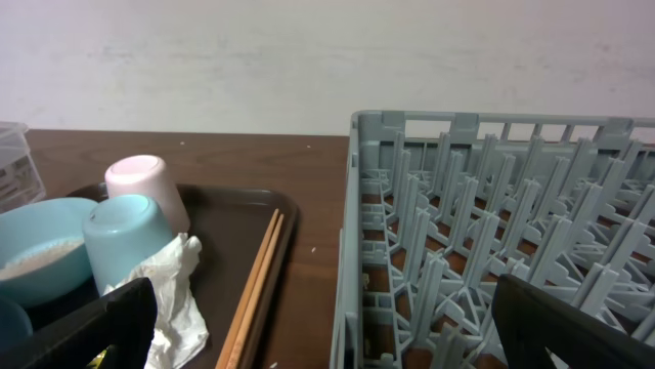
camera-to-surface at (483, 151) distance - 15.4 inches
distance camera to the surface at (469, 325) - 9.9 inches
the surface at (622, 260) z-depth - 10.2 inches
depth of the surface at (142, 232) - 10.2 inches
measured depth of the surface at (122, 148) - 22.4 inches
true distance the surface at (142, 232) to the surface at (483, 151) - 14.3 inches
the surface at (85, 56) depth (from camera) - 22.4 inches
